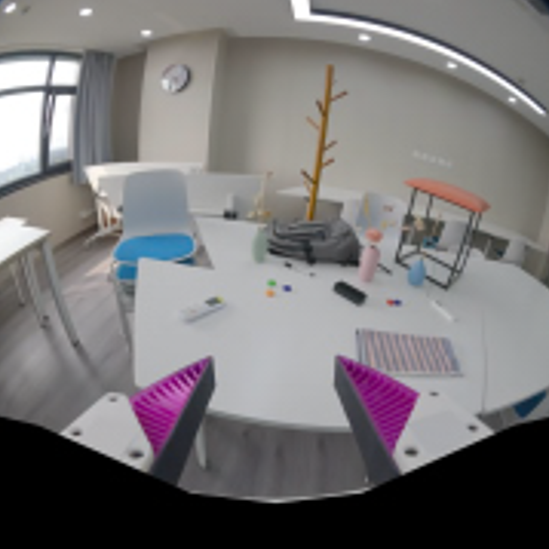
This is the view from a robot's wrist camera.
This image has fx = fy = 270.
Q1. Where in the image can you see the wooden coat stand?
A1. (320, 139)

Q2. Let me know the depth of the spot at (121, 182).
A2. The spot at (121, 182) appears at a camera distance of 6.6 feet.

Q3. Do you see a round clock anywhere?
A3. Yes

